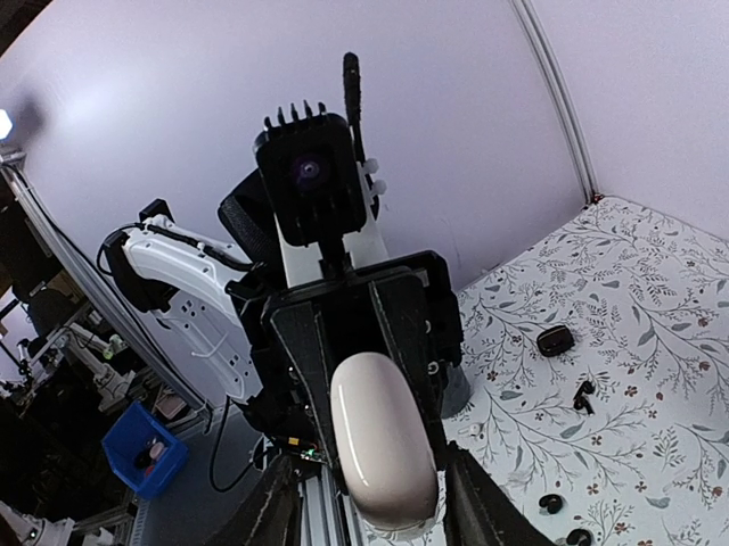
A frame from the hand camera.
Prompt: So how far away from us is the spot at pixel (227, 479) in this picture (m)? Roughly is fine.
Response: 0.62 meters

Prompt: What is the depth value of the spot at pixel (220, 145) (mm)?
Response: 629 millimeters

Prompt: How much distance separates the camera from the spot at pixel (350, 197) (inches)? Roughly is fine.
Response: 6 inches

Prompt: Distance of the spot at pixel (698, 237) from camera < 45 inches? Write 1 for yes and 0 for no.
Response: 1

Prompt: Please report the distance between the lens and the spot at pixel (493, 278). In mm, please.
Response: 727 millimeters

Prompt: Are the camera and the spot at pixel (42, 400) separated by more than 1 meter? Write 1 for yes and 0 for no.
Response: 1

